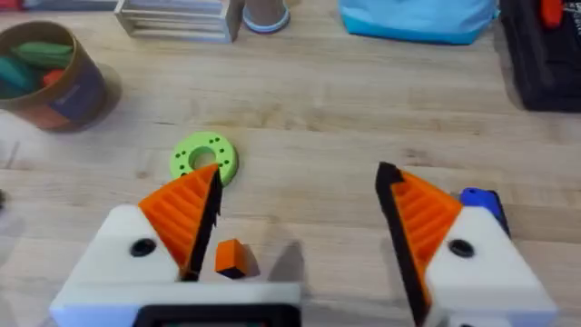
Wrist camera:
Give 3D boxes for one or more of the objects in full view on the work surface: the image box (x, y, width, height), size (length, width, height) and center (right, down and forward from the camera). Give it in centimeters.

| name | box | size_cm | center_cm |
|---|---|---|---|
| orange cube | [215, 239, 33, 40] | [4.0, 2.9, 5.3] | [-6.8, 11.2, 38.9] |

